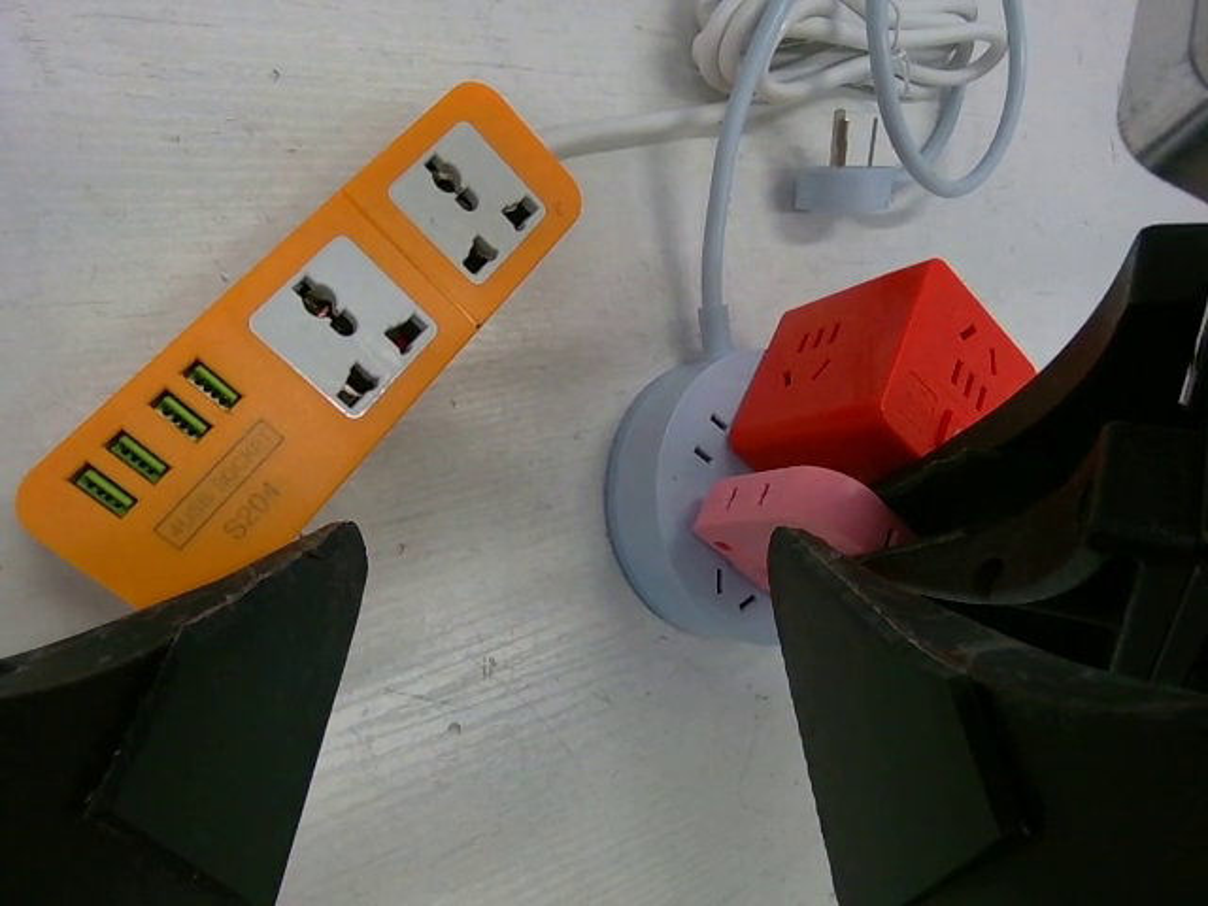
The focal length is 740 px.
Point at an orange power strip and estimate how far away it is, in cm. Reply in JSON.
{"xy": [284, 378], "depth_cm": 17.3}
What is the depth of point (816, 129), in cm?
31.6
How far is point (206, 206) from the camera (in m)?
0.20
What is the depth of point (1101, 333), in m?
0.13
